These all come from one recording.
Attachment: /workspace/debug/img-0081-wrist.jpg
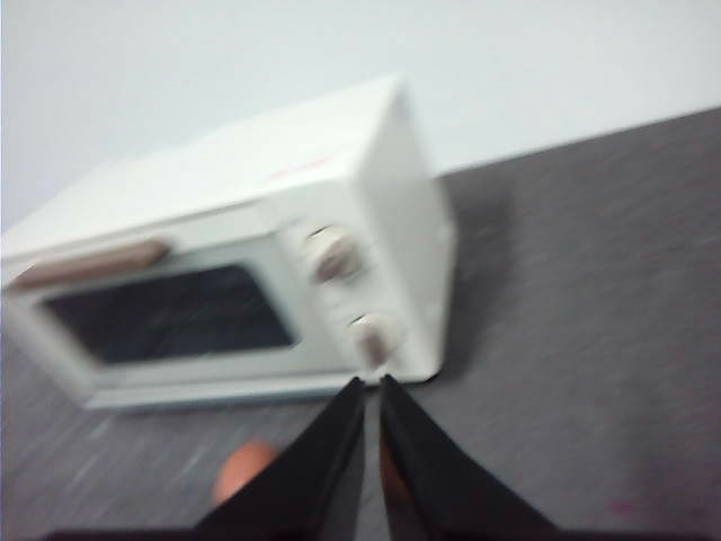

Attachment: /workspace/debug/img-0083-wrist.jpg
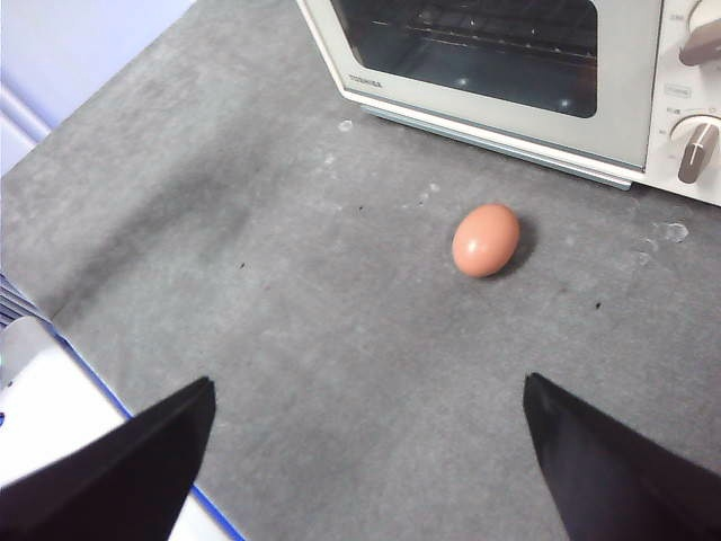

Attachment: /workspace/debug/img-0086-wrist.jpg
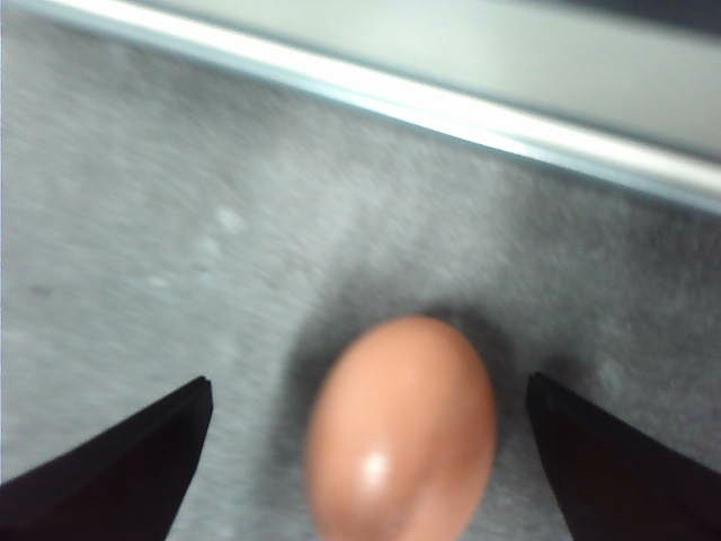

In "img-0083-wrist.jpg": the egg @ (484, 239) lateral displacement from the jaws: 0.081 m right.
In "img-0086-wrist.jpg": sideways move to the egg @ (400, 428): 0.006 m right.
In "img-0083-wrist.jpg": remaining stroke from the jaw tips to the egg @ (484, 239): 0.235 m.
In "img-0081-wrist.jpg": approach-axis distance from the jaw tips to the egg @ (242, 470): 0.179 m.
